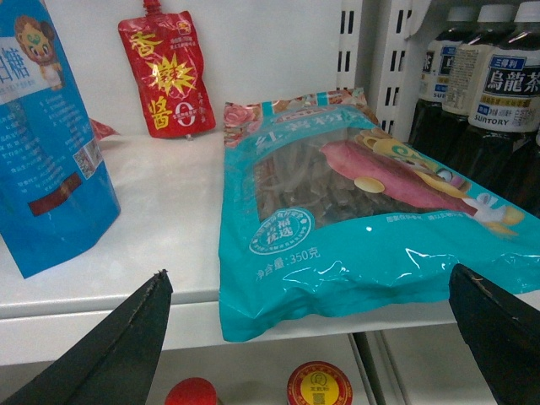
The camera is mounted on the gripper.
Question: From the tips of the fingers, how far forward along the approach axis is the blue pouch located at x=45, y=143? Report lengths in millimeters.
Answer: Around 135 mm to go.

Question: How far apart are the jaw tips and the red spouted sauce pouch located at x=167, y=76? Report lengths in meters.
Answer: roughly 0.417 m

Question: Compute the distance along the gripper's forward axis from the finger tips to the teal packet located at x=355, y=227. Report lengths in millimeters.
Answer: Around 90 mm forward.

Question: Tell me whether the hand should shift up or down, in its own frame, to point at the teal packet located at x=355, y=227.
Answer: In the tool frame, the vertical direction toward the teal packet located at x=355, y=227 is down.

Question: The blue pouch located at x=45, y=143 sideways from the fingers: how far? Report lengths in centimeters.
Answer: 15.6 cm left, roughly.

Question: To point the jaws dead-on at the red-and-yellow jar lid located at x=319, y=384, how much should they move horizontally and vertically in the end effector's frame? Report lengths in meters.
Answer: The gripper should go 0.036 m right and 0.261 m down.

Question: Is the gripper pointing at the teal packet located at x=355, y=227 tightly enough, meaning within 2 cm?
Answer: no

